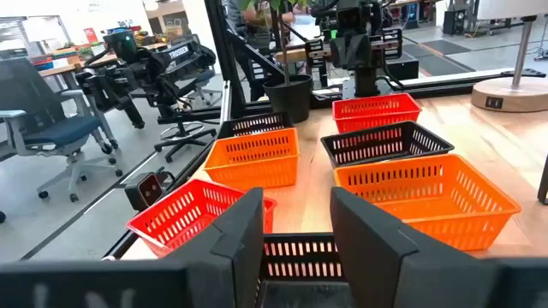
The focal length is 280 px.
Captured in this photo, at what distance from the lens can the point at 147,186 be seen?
44.9cm

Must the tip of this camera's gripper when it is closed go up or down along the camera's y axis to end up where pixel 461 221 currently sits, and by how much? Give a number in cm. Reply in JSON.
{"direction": "down", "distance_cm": 4.4}

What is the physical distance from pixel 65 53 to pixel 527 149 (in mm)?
3313

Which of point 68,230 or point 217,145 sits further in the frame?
point 68,230

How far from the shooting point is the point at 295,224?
0.367 meters

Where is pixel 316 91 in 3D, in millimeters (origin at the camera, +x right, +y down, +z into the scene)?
(132, -192, 826)

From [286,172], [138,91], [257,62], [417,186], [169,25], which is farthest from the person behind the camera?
[169,25]

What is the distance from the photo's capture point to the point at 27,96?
76.66 inches

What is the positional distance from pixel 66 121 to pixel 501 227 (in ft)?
8.538

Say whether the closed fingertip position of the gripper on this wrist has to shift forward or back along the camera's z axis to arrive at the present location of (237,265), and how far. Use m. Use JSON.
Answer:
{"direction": "back", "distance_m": 0.050}

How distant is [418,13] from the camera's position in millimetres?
4826

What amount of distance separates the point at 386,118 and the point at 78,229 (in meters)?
1.843

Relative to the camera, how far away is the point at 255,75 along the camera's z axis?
30.33 inches

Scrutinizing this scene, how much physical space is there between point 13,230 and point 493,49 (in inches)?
198.38

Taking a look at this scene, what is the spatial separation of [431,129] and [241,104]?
483 millimetres

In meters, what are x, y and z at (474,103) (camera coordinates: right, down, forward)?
(0.433, -0.112, 0.584)

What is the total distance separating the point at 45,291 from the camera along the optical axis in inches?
1.34

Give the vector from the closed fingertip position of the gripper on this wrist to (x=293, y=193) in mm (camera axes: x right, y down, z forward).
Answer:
(22, 42, 323)

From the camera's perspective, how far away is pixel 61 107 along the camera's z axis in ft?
6.966

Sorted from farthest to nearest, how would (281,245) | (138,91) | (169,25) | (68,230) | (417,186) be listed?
(169,25) > (68,230) > (138,91) > (417,186) > (281,245)

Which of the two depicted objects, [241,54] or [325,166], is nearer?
[325,166]

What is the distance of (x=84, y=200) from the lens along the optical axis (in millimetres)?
1917

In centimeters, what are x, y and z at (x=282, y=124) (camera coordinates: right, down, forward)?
(2.3, -7.1, 63.9)

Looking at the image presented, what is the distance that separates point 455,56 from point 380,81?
139.77 inches

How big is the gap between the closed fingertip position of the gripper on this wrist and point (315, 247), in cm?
17.8

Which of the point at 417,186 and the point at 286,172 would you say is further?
the point at 286,172

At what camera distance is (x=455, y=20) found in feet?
14.171
